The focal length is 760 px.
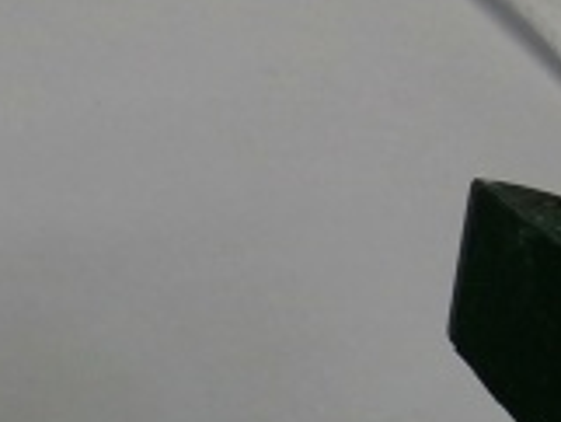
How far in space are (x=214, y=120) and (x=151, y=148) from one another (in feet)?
0.079

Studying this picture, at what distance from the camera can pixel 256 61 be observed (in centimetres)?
25.4

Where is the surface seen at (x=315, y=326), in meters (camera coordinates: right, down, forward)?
(0.007, 0.028, 0.187)

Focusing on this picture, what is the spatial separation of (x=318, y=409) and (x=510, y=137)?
0.121 m

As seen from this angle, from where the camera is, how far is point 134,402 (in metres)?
0.162

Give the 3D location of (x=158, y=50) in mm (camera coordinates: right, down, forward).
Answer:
(-41, -53, 247)

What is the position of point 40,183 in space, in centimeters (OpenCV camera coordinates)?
(-6.5, -0.8, 19.7)

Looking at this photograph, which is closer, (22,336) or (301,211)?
(22,336)

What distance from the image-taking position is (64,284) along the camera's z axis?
0.178m

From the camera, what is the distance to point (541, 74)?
0.919 feet

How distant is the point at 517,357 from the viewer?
9.7cm

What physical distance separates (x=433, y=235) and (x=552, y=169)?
0.052 meters

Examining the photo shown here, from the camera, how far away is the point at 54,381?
160 millimetres

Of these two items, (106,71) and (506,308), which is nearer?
(506,308)

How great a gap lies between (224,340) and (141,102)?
0.085 meters

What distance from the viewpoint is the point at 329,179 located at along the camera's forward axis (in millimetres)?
223

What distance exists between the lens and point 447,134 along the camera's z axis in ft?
0.812

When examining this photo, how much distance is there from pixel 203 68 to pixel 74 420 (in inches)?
5.09

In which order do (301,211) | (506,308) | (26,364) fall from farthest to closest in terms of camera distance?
(301,211)
(26,364)
(506,308)

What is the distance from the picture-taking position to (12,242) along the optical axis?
0.182m

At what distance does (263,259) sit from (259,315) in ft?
0.057

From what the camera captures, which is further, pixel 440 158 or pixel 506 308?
pixel 440 158

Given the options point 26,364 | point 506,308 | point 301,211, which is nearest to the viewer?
point 506,308
